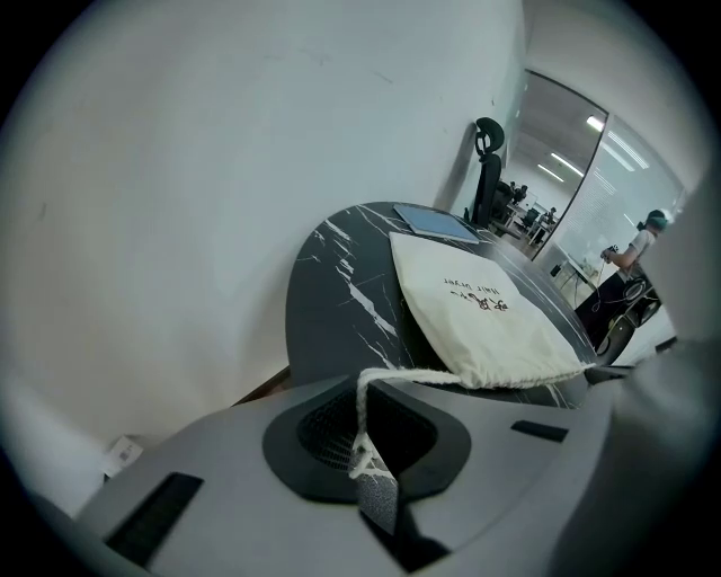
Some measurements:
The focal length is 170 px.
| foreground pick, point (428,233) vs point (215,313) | point (215,313) |
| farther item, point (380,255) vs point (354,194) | point (354,194) |
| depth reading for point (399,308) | 0.19 metres |
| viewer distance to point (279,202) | 0.25 metres |
